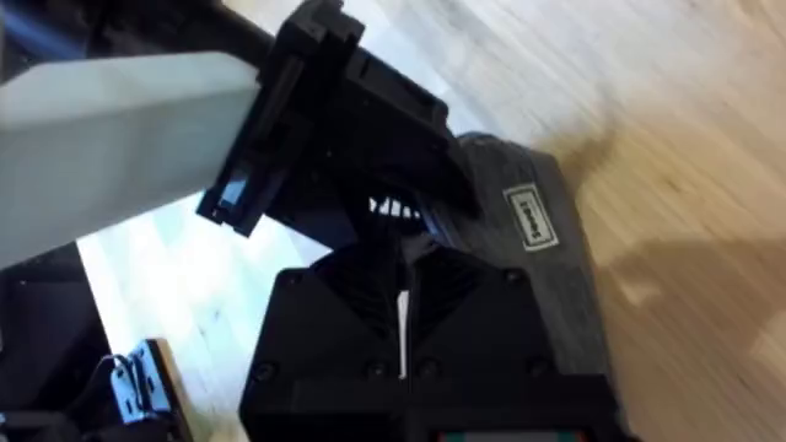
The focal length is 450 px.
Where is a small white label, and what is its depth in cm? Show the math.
Pixel: (538, 235)
Endpoints: (519, 186), (543, 248)
Size in the image = sqrt((543 - 519)^2 + (248 - 186)^2) = 66 px
Real size ≈ 3.5 cm
Depth = focal length * real size / size in the image = 450 * 3.5 / 66 = 23.9 cm
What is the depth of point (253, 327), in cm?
39.4
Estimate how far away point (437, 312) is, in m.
0.135
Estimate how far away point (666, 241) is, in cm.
25.7
